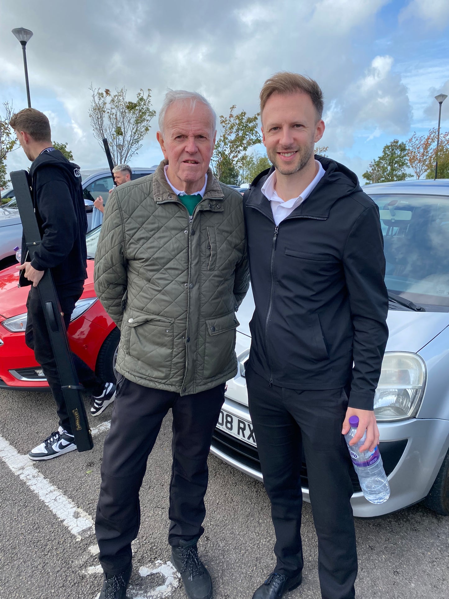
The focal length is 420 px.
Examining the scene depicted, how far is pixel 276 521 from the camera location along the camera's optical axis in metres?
1.81

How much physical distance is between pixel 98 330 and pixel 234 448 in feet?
4.89

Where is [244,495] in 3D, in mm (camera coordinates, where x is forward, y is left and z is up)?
(2439, -117, -1139)

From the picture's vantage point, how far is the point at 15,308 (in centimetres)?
312

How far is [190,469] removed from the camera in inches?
73.1

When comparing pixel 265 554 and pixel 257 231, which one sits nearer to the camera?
pixel 257 231

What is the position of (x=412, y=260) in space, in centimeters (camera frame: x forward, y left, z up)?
(262, -117, 24)

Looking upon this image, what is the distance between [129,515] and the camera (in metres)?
1.73

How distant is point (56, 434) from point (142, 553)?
120 cm

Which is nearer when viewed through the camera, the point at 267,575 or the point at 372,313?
the point at 372,313

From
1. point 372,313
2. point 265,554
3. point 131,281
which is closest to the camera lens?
point 372,313

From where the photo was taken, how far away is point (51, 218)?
2562 millimetres

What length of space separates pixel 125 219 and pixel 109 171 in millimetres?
6675

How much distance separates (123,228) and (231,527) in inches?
64.3

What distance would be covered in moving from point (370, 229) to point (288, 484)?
1.10 meters

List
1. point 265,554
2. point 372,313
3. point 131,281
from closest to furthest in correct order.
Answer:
point 372,313
point 131,281
point 265,554

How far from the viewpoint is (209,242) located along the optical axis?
1634 mm

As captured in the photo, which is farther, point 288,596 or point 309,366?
point 288,596

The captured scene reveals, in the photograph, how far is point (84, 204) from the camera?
9.34ft

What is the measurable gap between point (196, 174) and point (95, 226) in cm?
369

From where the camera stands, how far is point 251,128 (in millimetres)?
26828

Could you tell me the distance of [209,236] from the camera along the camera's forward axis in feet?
5.36

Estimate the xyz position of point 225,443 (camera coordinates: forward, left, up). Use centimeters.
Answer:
(232, -1, -79)
